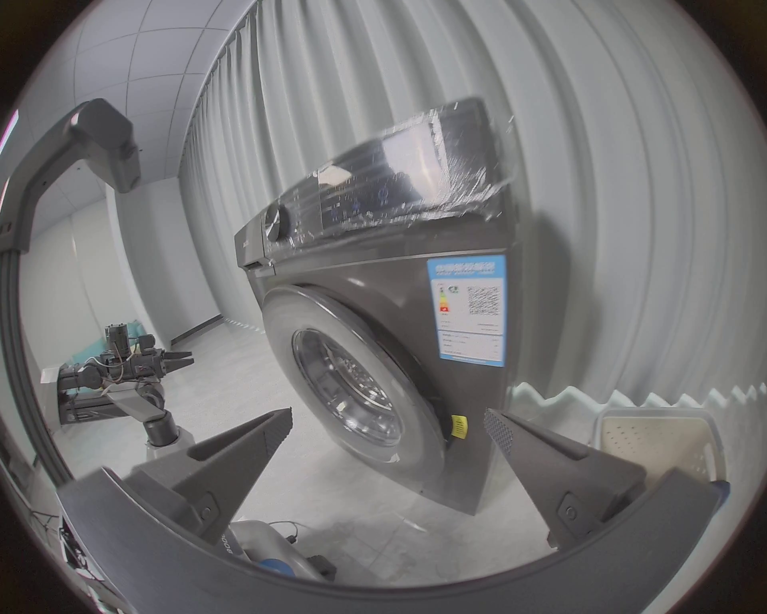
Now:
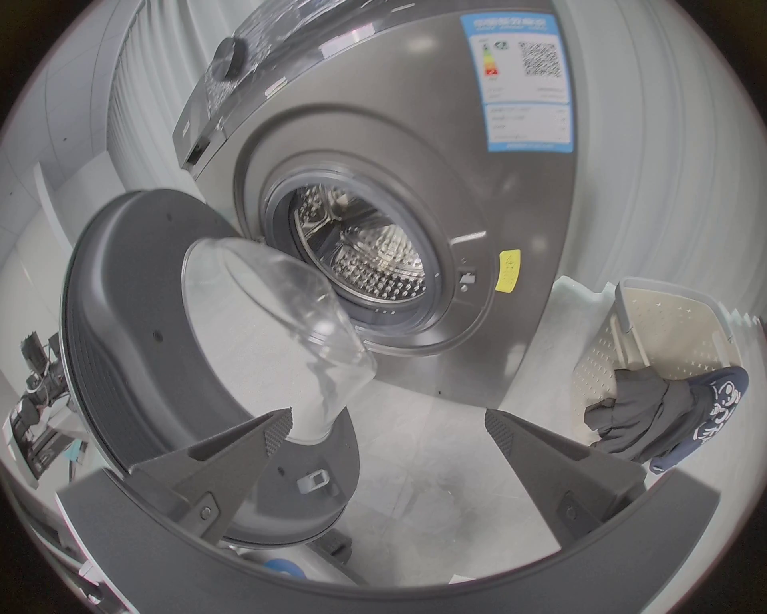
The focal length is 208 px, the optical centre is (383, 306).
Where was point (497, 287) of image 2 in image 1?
[453, 433]
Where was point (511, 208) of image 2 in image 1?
[456, 391]
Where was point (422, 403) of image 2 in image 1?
[407, 497]
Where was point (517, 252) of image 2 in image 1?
[463, 417]
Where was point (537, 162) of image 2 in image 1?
[474, 368]
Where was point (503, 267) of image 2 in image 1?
[455, 423]
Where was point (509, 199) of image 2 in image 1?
[455, 386]
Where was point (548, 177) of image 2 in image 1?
[483, 379]
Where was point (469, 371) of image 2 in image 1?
[443, 481]
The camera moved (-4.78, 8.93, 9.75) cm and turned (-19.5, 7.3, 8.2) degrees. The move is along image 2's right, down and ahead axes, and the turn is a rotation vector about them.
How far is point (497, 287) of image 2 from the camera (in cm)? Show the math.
Same point in image 1: (453, 433)
Lens distortion: too large to triangulate
Estimated depth ~ 21.3 cm
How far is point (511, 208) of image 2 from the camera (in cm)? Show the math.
Same point in image 1: (456, 391)
Lens distortion: too large to triangulate
Estimated depth ~ 15.0 cm
